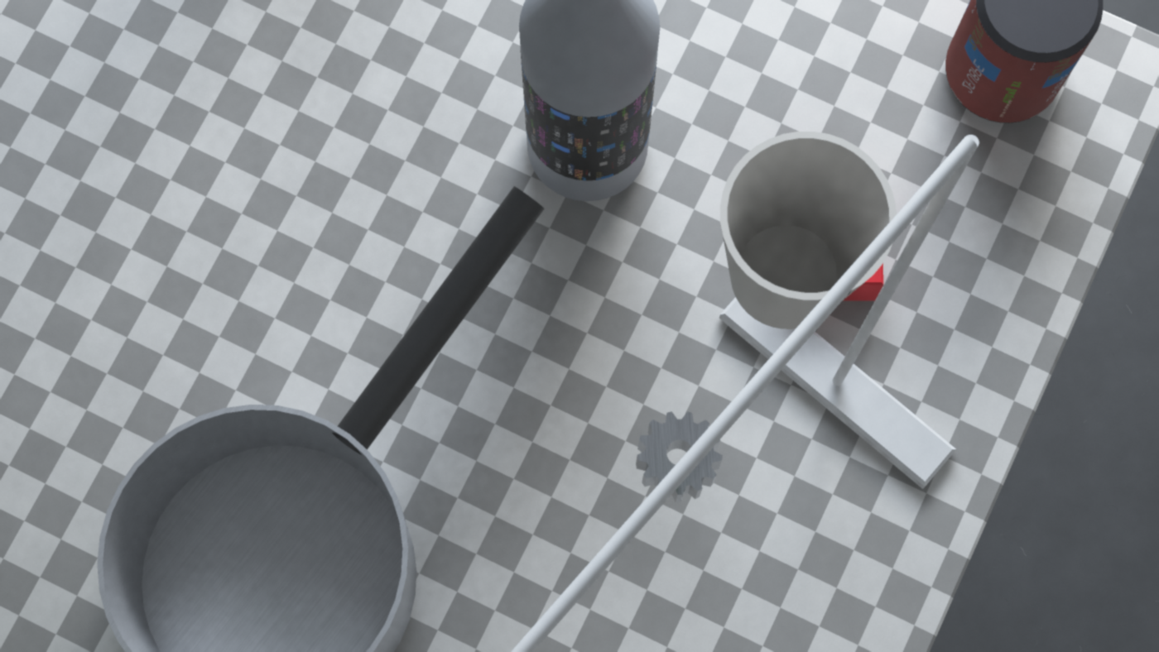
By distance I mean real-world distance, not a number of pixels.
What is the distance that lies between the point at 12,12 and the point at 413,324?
369 mm

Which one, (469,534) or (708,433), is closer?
(708,433)

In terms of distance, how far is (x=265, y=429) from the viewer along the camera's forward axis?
117.8 cm

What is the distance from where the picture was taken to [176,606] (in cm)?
119.3

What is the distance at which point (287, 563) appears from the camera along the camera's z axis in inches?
47.24

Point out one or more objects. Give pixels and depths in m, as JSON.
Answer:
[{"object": "pot", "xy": [284, 507], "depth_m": 1.208}, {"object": "cup", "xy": [800, 222], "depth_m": 0.922}]

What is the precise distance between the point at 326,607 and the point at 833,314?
1.160 feet

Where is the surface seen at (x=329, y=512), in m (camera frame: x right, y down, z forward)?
(-0.149, 0.111, 1.208)

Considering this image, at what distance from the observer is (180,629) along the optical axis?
46.86 inches

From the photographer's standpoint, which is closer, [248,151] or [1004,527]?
[248,151]

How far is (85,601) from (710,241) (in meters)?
0.434

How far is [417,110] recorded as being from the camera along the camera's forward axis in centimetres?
127.5

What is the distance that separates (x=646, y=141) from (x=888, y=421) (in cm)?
22.2

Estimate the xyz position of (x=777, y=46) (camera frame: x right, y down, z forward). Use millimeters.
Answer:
(126, -177, 1286)

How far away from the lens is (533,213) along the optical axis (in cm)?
113.3

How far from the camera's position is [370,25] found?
129.0 cm

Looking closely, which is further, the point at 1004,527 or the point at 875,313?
the point at 1004,527

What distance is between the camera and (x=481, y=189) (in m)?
1.262
